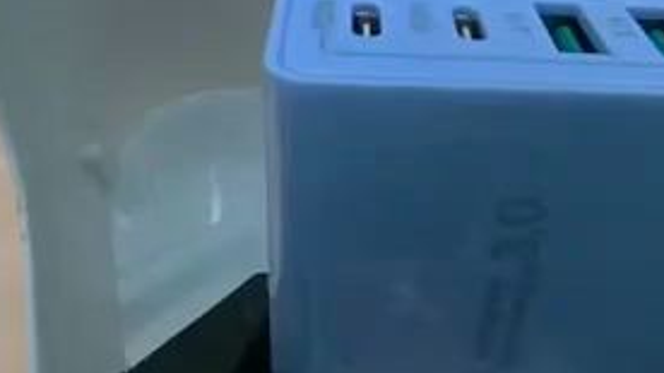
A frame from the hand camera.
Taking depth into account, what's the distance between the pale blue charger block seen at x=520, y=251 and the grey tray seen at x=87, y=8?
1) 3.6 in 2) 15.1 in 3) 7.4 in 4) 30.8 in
1
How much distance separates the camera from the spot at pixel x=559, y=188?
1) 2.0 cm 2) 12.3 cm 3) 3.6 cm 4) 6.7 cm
4
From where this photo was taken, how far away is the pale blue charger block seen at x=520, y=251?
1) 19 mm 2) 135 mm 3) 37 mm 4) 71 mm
4
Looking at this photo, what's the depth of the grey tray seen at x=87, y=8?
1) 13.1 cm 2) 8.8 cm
1
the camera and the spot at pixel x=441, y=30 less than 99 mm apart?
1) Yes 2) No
1
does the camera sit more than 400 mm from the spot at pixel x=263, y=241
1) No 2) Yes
1
